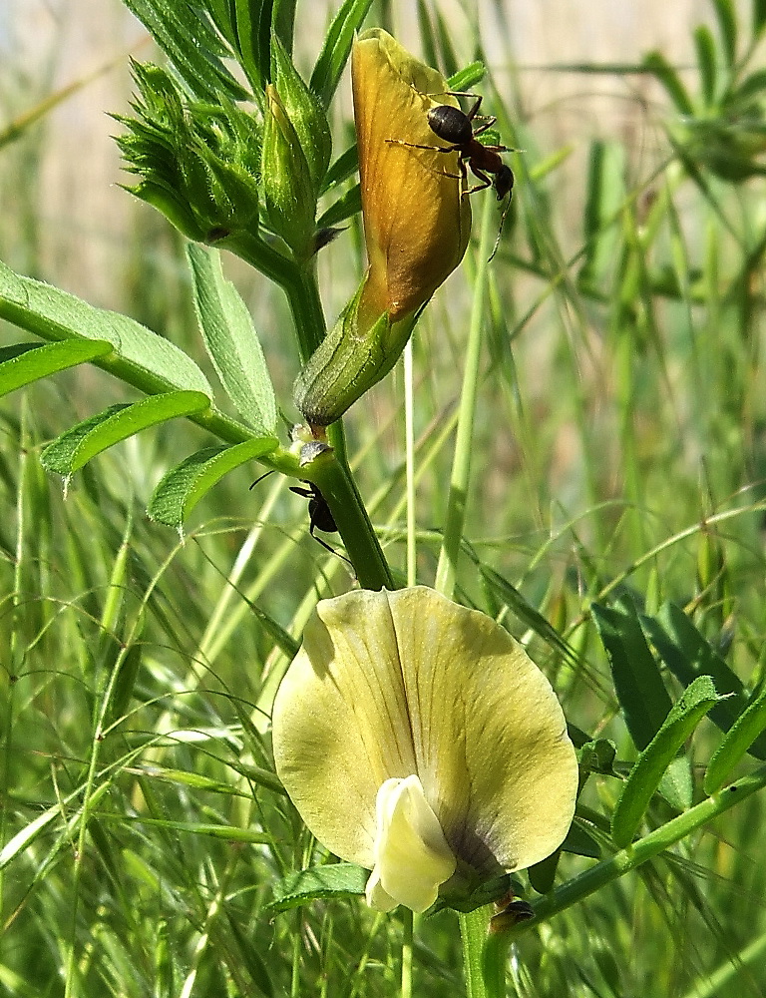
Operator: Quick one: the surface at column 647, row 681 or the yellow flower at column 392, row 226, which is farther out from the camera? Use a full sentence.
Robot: Out of the yellow flower at column 392, row 226 and the surface at column 647, row 681, the one further from the camera is the surface at column 647, row 681.
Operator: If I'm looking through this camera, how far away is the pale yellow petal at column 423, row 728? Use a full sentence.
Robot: The pale yellow petal at column 423, row 728 appears at a camera distance of 127mm.
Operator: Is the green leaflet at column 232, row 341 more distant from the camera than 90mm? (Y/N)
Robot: Y
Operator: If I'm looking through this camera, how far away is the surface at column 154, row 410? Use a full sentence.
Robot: The estimated depth of the surface at column 154, row 410 from the camera is 132mm.
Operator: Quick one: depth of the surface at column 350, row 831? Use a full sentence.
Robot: Seen from the camera, the surface at column 350, row 831 lies at a depth of 129mm.
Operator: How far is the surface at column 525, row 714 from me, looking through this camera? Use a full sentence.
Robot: In camera coordinates, the surface at column 525, row 714 has a depth of 124mm.
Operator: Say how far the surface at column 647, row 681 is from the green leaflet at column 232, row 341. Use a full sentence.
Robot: The actual distance between the surface at column 647, row 681 and the green leaflet at column 232, row 341 is close to 42mm.
